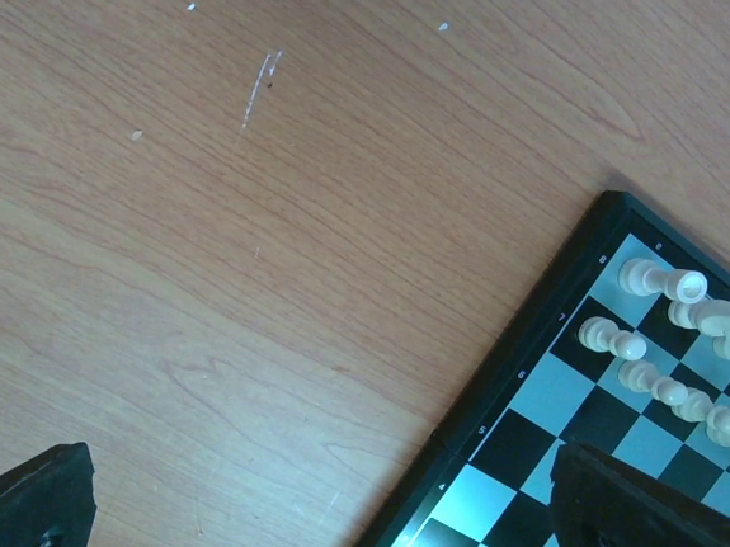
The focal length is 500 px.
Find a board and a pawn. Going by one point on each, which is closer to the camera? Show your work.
Board: pixel (464, 531), depth: about 24.2 cm
Pawn: pixel (598, 334), depth: about 21.9 cm
Compare the depths: 21.9 < 24.2
Closer: pawn
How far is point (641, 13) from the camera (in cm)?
21.9
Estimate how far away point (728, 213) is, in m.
0.245
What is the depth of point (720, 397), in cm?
24.6
